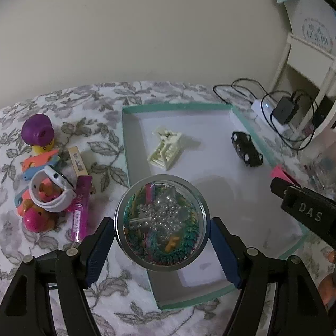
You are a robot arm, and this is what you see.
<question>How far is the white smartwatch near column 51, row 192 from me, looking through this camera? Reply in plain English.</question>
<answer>Around 17 cm.</answer>
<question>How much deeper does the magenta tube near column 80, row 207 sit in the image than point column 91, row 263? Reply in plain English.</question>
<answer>Approximately 10 cm.</answer>
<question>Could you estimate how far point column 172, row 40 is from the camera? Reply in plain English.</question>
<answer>Roughly 34 cm from the viewpoint.</answer>
